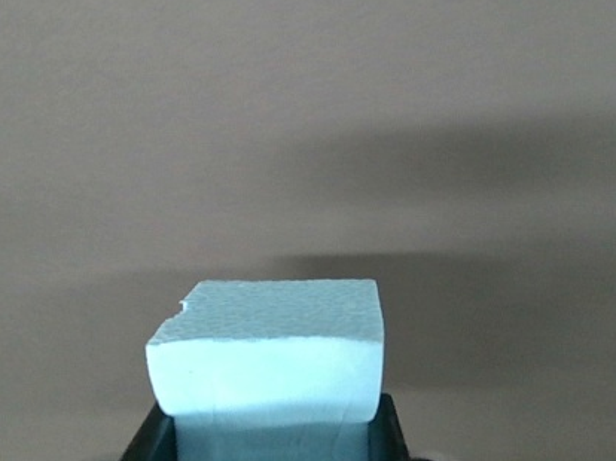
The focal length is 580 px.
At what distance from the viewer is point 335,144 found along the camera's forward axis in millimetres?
241

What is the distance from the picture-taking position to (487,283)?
25.5cm

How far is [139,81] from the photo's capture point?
0.782 feet

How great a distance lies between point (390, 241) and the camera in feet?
0.828

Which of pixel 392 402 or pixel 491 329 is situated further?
pixel 491 329

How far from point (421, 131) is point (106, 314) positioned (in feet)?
0.549

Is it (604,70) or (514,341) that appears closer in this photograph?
(604,70)

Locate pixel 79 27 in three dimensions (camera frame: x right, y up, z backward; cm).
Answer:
(-9.3, 8.2, -23.3)

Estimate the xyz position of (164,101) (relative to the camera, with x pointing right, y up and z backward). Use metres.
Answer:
(-0.060, 0.054, -0.240)

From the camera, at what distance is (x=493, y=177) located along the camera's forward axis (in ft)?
0.789

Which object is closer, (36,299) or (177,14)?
(177,14)

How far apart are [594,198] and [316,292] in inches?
5.46

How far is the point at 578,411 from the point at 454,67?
172mm

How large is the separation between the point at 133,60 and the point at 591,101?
18.6cm

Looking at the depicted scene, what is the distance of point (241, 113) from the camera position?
240 mm

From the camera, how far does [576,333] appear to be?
259 millimetres

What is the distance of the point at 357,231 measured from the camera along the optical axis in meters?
0.252

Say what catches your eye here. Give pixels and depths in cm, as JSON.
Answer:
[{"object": "block", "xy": [267, 374], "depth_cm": 13.9}, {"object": "tabletop", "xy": [308, 91], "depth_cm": 23.5}]
